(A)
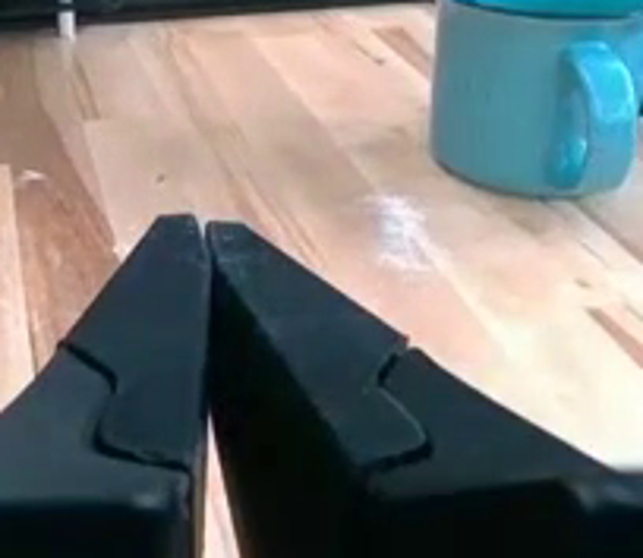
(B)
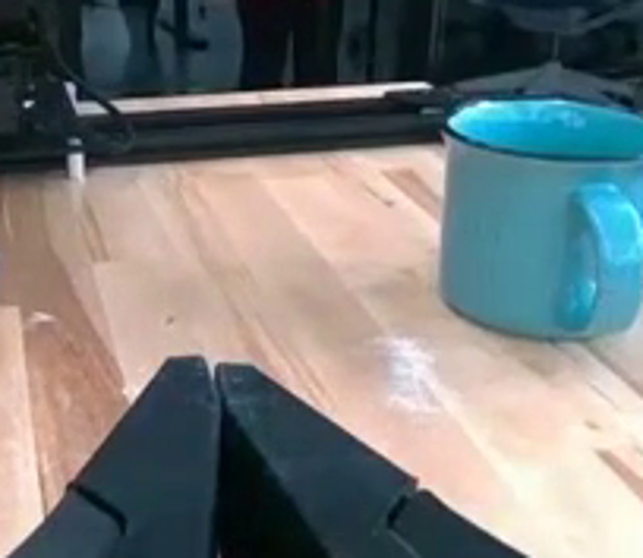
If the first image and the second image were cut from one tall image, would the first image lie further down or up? down
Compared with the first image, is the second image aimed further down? no
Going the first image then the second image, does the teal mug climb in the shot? no
